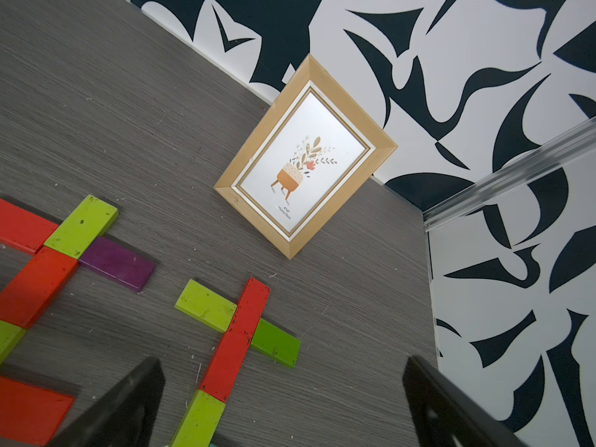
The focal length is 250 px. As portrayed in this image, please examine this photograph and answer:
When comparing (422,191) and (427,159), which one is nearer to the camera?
(427,159)

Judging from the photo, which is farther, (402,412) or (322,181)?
(402,412)

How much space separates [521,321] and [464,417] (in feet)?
1.549

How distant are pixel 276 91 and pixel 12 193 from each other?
419mm

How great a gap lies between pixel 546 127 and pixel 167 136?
634 mm

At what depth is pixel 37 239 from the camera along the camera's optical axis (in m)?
0.217

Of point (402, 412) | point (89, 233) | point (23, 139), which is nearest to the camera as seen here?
point (89, 233)

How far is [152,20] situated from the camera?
44.3 centimetres

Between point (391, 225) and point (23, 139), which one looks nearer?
point (23, 139)

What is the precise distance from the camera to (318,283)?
14.66 inches

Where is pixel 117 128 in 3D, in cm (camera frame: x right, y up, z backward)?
(-23.5, 11.6, -31.7)

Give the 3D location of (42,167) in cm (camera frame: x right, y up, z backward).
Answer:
(-27.3, 5.6, -25.6)

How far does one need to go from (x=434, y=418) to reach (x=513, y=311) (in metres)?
0.471

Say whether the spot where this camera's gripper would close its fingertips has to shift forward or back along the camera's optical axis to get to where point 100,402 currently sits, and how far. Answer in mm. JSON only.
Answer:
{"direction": "back", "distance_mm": 26}

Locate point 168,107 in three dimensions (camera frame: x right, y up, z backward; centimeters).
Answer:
(-19.8, 16.5, -37.2)

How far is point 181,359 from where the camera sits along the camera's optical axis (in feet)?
0.802

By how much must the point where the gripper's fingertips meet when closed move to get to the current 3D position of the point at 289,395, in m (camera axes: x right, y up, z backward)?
(-0.007, -0.131, -0.189)

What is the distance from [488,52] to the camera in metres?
0.405

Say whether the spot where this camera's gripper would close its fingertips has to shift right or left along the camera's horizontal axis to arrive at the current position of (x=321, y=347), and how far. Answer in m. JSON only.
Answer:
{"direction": "right", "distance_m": 0.034}

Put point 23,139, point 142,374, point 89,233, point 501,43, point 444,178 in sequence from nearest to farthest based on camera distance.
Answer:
1. point 142,374
2. point 89,233
3. point 23,139
4. point 501,43
5. point 444,178

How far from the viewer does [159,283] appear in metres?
0.264

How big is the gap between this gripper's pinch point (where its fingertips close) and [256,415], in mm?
216

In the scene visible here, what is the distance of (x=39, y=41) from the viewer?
0.317 m

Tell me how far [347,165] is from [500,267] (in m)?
0.377

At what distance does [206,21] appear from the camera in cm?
43.8

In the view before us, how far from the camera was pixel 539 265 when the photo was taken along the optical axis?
42.5 cm

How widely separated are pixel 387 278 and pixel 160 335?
36.7 centimetres
